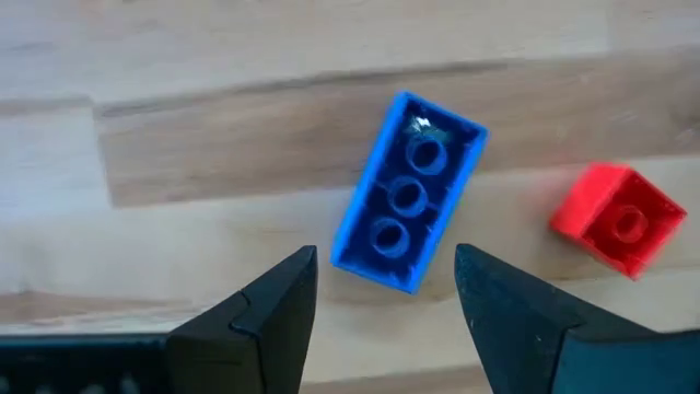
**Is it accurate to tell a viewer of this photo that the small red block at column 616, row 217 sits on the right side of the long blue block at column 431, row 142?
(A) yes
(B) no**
A

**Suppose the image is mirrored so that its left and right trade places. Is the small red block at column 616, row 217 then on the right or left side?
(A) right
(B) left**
B

